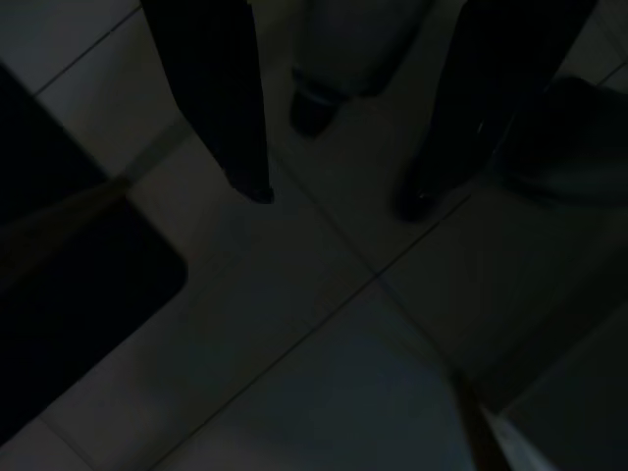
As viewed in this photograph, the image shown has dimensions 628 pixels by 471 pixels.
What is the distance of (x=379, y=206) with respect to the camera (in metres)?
0.659

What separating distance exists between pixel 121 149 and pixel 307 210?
313mm

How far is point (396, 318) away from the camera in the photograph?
677 millimetres

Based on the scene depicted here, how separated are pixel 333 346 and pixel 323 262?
0.148 metres

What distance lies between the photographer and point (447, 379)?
0.694 m

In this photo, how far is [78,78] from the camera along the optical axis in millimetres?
608

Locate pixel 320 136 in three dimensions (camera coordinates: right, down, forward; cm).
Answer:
(0.9, -16.9, 64.1)

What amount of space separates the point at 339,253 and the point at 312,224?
6.7cm

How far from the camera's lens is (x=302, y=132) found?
637 millimetres

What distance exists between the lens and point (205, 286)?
0.661 metres

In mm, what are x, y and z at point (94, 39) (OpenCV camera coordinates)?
(-349, -317, 614)

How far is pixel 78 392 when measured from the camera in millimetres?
670

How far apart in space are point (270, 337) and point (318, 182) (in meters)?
0.276

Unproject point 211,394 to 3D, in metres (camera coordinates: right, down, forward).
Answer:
(-0.181, 0.271, 0.680)

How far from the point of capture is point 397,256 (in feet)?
2.193

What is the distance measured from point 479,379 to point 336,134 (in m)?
0.469

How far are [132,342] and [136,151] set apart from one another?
32.2 cm

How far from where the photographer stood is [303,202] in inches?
25.65
